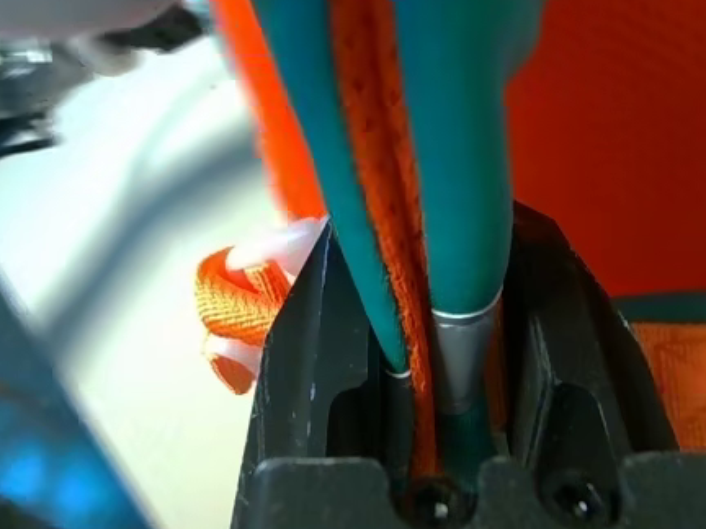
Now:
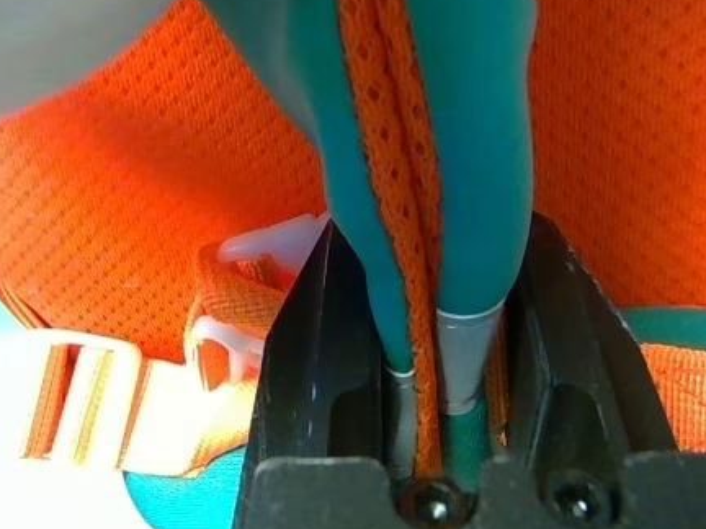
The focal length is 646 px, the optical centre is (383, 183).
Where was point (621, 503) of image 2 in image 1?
on the gripper
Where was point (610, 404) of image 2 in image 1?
on the gripper
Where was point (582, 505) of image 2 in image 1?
on the gripper
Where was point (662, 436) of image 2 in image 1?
on the gripper
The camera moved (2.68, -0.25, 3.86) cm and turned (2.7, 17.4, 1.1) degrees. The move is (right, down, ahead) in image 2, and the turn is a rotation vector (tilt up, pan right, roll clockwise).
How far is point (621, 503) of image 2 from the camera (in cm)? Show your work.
Match in image 1: it moves with the camera, so can't triangulate
Depth ≈ 5.9 cm
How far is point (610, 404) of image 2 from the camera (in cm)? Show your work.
Match in image 1: it moves with the camera, so can't triangulate
Depth ≈ 7.3 cm
